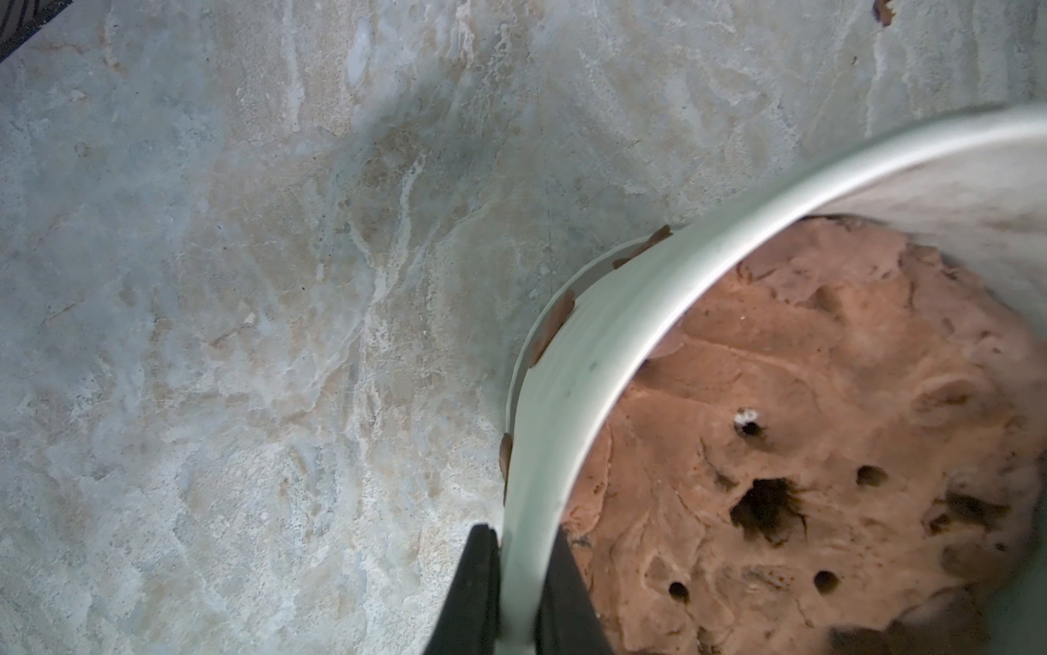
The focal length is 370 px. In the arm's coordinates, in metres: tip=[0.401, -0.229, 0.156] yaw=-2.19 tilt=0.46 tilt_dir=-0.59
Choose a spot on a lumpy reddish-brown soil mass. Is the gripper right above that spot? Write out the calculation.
Lumpy reddish-brown soil mass: at (805, 496)
Where the gripper would land: (518, 538)
Offset right in the image ≈ 0.088 m
Offset up in the image ≈ 0.002 m
Image right, in the arm's axes = (cos(yaw), sin(yaw)) = (cos(-2.19), sin(-2.19)) = (-0.580, -0.814)
Image up, in the arm's axes = (-sin(yaw), cos(yaw)) = (0.814, -0.580)
Move = offset right × image right + offset up × image up = 0.088 × (-0.580, -0.814) + 0.002 × (0.814, -0.580) = (-0.049, -0.073) m
New position = tip + move = (0.401, -0.229) + (-0.049, -0.073) = (0.352, -0.302) m
Distance to move = √((-0.049)² + (-0.073)²) = 0.088 m
Lined up (within 0.02 m)? 0.088 ≥ 0.02, so no
